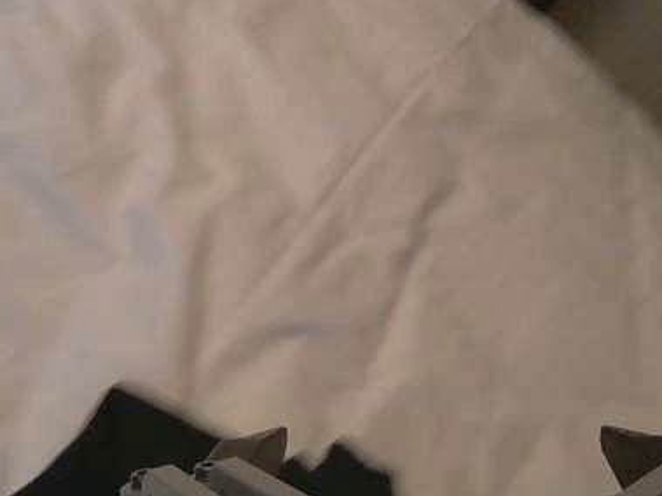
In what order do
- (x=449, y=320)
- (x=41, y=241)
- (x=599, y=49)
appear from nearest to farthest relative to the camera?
(x=41, y=241)
(x=449, y=320)
(x=599, y=49)

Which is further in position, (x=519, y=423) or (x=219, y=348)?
(x=519, y=423)

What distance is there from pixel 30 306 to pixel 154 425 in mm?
96

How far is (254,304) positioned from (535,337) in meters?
0.321

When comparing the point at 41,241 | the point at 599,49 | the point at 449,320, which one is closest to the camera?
the point at 41,241

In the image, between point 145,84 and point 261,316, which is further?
point 145,84

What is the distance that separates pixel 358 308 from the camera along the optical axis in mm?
519

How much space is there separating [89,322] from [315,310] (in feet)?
0.491

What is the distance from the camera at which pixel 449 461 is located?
1.565 feet

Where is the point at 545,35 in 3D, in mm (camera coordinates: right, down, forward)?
(446, -441, 1410)

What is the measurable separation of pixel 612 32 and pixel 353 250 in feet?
10.436

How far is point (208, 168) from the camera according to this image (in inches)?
20.78

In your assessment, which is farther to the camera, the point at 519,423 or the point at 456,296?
the point at 456,296

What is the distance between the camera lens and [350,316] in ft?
1.661

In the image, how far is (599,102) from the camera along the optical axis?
4.442 feet

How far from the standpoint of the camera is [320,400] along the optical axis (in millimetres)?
441

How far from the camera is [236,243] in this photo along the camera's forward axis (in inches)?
19.10

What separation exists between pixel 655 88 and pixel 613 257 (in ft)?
9.361

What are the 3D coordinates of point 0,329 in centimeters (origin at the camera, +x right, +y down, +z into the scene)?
(-16.9, 4.3, 37.3)

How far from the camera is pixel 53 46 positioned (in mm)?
522

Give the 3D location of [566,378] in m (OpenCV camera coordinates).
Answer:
(0.227, 0.125, 0.638)

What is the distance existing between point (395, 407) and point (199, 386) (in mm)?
145

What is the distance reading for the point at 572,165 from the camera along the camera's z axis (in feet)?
3.270
